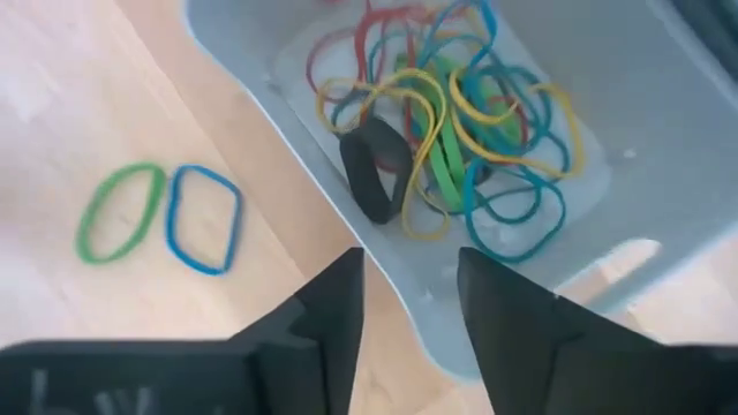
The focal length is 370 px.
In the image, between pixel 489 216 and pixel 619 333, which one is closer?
pixel 619 333

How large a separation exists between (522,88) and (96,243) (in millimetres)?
270

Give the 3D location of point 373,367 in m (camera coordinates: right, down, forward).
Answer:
(0.004, 0.095, 0.220)

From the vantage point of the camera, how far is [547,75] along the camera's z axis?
0.201m

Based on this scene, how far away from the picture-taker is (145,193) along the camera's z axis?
22.9cm

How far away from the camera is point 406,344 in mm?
218

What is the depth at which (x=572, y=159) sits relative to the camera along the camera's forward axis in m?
0.202

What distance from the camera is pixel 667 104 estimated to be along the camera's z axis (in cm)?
14.8

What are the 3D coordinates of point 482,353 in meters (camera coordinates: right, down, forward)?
(0.027, 0.034, 0.087)

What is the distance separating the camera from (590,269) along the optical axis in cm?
15.9

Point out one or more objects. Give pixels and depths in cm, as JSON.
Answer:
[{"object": "bin", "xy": [676, 173], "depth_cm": 15.7}]

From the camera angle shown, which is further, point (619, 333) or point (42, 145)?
point (42, 145)

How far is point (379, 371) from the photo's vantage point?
0.721 ft

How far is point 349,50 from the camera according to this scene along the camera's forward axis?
211 mm

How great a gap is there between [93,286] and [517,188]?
26.2 centimetres

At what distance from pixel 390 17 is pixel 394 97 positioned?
4.8 cm

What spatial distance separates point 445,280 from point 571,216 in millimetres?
77

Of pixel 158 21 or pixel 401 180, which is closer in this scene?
pixel 401 180
